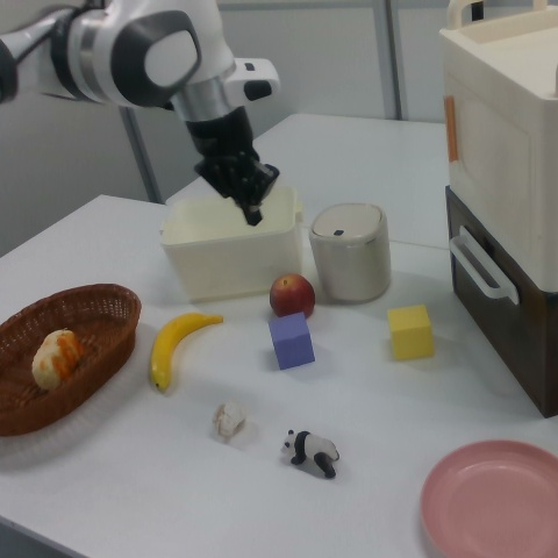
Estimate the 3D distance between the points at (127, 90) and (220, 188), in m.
0.25
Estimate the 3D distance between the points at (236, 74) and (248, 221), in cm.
21.8
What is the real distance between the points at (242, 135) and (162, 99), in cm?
13.7
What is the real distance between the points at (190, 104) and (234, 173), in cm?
11.3
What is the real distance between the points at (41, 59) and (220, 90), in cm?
18.7
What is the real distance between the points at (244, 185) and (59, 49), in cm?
27.8
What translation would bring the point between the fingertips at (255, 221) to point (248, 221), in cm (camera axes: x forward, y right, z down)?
-1.1, -0.8, 0.1
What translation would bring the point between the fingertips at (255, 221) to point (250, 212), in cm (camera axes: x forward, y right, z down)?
-2.3, -0.2, -1.1
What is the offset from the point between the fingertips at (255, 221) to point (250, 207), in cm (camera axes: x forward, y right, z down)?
-2.9, -0.1, -1.6
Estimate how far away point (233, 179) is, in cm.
91.3
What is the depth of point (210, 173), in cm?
94.5
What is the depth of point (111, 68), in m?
0.70
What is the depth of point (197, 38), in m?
0.76
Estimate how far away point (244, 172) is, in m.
0.90
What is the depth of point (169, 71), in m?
0.73
